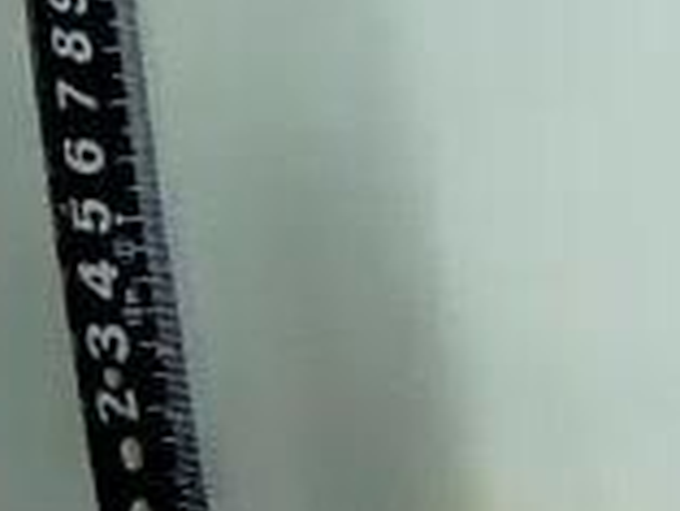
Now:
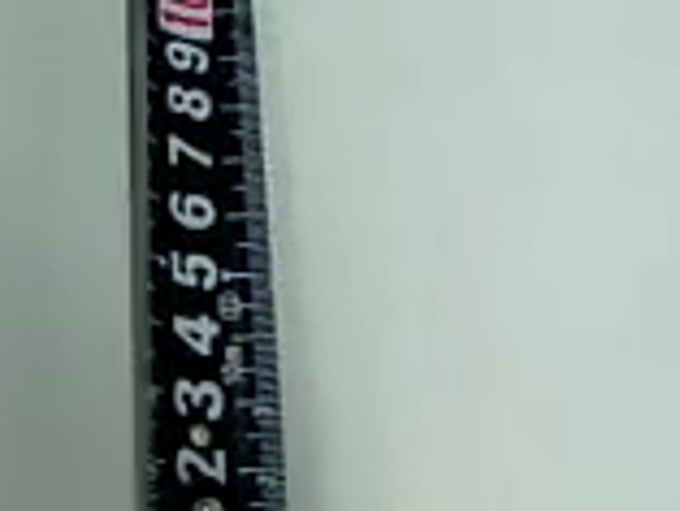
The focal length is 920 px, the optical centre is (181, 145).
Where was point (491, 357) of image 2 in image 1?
out of view
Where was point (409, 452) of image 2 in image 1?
[225, 35]
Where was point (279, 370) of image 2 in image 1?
out of view
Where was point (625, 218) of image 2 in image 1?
out of view
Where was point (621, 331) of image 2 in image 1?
out of view
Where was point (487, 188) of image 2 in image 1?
out of view
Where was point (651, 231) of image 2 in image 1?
out of view
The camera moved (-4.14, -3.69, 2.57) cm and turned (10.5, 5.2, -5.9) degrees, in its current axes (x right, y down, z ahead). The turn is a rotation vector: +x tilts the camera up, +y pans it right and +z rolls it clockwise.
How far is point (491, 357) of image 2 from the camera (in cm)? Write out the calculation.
In image 1: out of view, so can't triangulate
Depth ~ 13.6 cm
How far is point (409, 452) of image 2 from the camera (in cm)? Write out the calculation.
In image 1: (225, 35)
Lens distortion: too large to triangulate
Depth ~ 13.3 cm
